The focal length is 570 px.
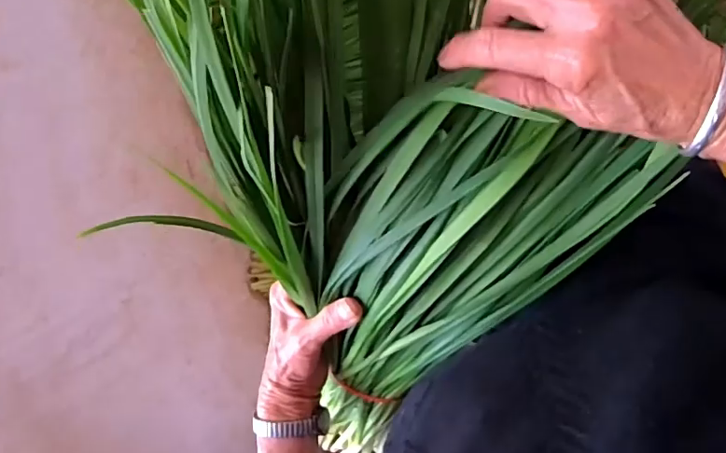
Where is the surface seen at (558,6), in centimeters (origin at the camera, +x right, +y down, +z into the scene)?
(8.8, -9.8, 23.3)

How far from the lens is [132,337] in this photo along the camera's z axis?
0.93 meters

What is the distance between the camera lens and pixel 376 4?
0.912 ft

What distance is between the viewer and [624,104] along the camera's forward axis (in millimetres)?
237

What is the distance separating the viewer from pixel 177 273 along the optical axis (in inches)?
42.51

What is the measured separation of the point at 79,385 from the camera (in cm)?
78.8

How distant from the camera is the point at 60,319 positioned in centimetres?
77.7

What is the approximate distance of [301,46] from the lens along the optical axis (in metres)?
0.27

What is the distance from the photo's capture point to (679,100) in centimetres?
22.9

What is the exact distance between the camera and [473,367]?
0.30 m
